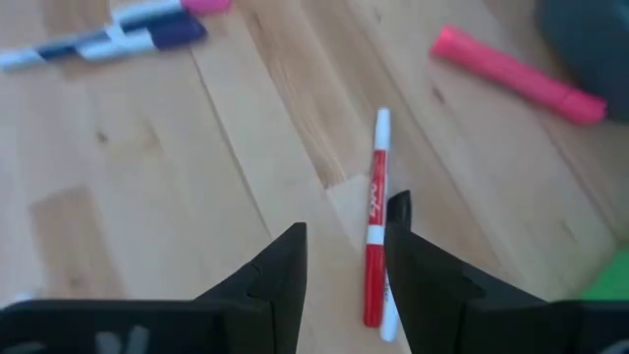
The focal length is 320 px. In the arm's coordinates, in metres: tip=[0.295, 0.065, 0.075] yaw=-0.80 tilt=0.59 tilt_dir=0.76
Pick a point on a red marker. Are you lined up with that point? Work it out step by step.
Red marker: pixel (374, 266)
Going straight down, the gripper lands at: (331, 242)
Error right in the image ≈ 0.026 m
Error up in the image ≈ -0.014 m
Image right, in the arm's axes = (cos(yaw), sin(yaw)) = (cos(-0.80), sin(-0.80)) = (0.697, -0.717)
Image up, in the arm's axes = (-sin(yaw), cos(yaw)) = (0.717, 0.697)
Move = error right × image right + error up × image up = 0.026 × (0.697, -0.717) + (-0.014) × (0.717, 0.697) = (0.008, -0.028) m
New position = tip + move = (0.295, 0.065) + (0.008, -0.028) = (0.303, 0.037) m
Distance to move = √(0.008² + (-0.028)²) = 0.029 m
Lined up (within 0.02 m)? 0.029 ≥ 0.02, so no
